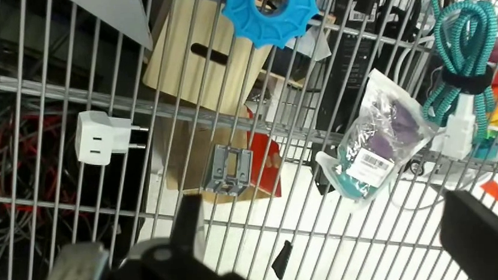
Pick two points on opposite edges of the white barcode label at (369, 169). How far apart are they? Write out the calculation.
Physical size: about 3.3 cm
Edge pixels: (363, 182), (377, 154)
Apparent size = sqrt((377 - 363)^2 + (182 - 154)^2) = 31 px
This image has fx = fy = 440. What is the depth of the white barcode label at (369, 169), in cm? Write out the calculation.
Distance from the camera = focal length * physical size / apparent size = 440 * 3.3 / 31 = 46.8 cm
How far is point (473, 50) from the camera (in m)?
0.418
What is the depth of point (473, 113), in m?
0.444
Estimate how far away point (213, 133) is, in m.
0.452
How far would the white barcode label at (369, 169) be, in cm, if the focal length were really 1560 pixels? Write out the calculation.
Distance from the camera = focal length * physical size / apparent size = 1560 * 3.3 / 31 = 166.1 cm
